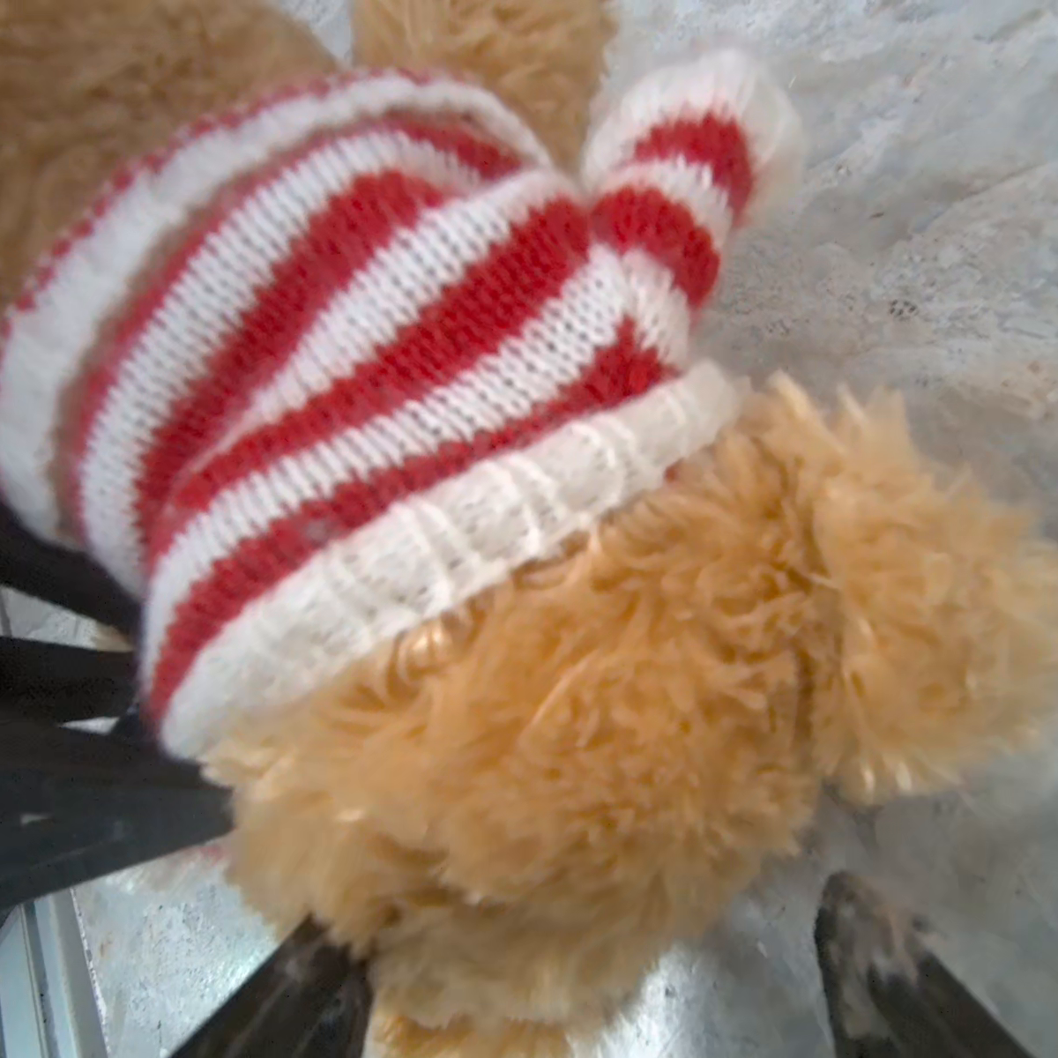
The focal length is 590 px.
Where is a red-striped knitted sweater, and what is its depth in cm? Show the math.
Position in the image: (346, 368)
Edges: (277, 95), (541, 557)
Span in pixels = sqrt((541 - 277)^2 + (557 - 95)^2) = 532 px
True span: about 6.6 cm
Depth = focal length * true span / span in pixels = 590 * 6.6 / 532 = 7.3 cm
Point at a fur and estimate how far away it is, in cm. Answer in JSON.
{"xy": [804, 538], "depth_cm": 8.5}
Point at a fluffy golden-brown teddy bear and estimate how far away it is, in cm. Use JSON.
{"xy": [551, 600], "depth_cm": 7.6}
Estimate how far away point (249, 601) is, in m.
0.074
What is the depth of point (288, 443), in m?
0.074
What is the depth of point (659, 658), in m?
0.079
